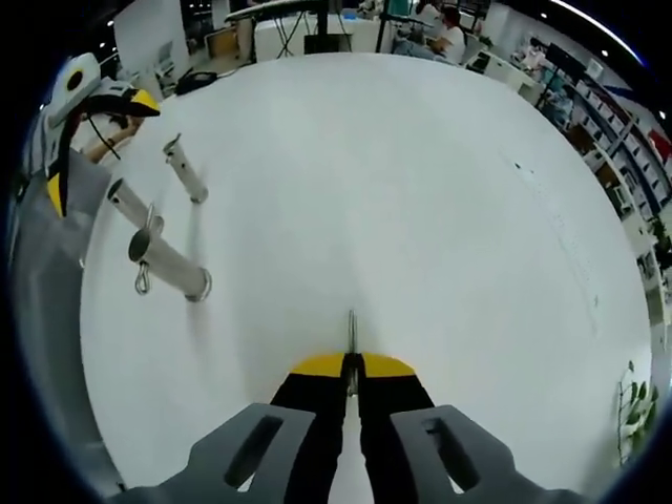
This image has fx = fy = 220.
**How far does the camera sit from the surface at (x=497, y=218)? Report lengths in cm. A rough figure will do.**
18 cm.

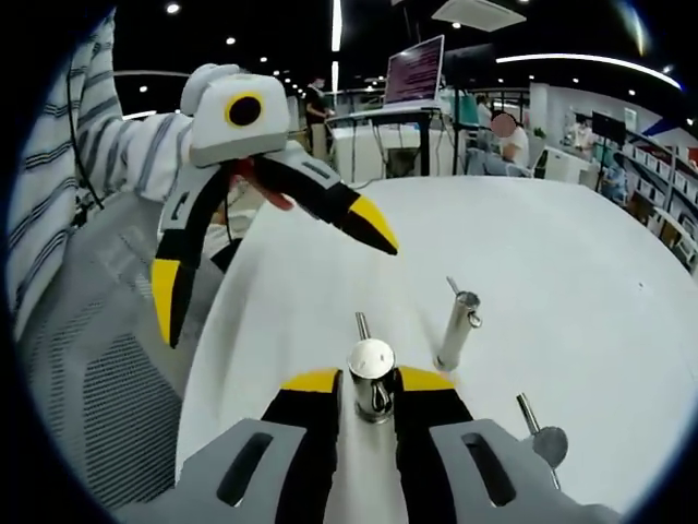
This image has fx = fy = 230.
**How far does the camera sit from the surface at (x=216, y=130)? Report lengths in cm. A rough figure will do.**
11 cm.

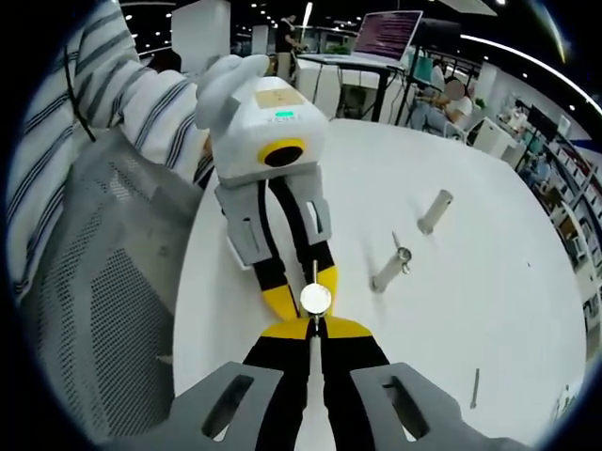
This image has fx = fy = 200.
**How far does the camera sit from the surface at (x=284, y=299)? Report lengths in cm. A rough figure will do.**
14 cm.

